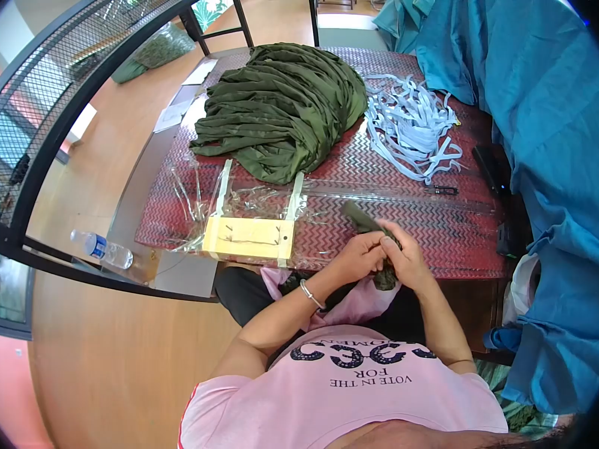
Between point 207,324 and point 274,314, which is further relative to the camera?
point 207,324

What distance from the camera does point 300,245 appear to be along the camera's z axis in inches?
19.03

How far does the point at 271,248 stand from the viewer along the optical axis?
469 millimetres

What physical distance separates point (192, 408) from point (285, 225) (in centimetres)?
37.8

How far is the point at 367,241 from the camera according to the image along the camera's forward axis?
370 millimetres

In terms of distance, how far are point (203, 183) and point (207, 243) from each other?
0.182m

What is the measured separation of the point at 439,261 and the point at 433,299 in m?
0.137

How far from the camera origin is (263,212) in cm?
51.6

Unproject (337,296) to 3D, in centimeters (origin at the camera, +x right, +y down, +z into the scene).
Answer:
(9.7, 18.2, 56.4)

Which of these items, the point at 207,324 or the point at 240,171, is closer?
the point at 240,171

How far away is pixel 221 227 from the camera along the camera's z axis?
1.601 feet

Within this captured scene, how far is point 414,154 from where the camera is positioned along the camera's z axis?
1.662 ft

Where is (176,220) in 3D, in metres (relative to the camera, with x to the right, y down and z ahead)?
(-0.319, -0.009, 0.540)

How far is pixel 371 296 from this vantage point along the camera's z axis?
520 millimetres

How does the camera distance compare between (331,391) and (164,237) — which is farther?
(164,237)

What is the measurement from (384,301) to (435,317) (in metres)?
0.200

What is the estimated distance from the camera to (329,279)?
1.192ft

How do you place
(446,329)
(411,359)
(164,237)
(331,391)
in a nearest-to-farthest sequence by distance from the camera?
(331,391), (411,359), (446,329), (164,237)

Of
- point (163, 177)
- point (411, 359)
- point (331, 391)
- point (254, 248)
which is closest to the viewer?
point (331, 391)

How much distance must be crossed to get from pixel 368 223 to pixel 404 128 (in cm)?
30.2

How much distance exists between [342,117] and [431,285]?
0.405 metres

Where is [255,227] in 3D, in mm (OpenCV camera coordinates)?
(-94, 6, 486)

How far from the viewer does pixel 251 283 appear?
57.1 cm
